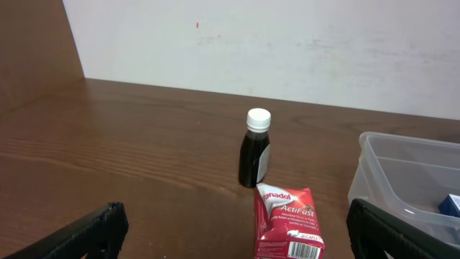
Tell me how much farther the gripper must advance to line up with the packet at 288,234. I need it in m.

About 0.096 m.

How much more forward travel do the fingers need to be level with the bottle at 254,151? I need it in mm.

Approximately 196 mm.

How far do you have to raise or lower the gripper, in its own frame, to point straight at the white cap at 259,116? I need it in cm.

It's 4.2 cm down in the gripper's frame.

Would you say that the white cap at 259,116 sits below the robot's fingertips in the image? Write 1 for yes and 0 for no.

0.

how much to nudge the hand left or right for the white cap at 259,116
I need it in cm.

3.6 cm right, approximately.

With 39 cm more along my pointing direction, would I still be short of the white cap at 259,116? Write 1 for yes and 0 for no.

0

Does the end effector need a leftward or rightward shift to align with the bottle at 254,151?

For the bottle at 254,151, it's right.

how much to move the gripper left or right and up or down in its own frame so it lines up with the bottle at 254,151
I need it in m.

Go 0.031 m right and 0.090 m down.

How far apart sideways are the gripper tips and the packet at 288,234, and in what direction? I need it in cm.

For the packet at 288,234: 5.9 cm right.

